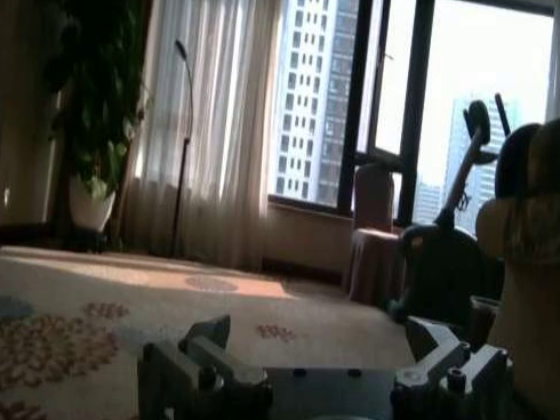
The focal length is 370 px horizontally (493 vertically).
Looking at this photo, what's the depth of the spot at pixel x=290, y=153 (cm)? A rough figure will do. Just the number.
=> 364
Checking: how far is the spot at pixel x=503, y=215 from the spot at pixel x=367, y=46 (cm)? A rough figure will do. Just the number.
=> 244
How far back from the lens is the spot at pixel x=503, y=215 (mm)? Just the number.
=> 1504
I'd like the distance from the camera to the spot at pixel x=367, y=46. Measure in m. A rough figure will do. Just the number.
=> 3.61
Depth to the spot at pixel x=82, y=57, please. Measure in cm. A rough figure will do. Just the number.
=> 268
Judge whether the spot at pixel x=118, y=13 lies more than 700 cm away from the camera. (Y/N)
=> N
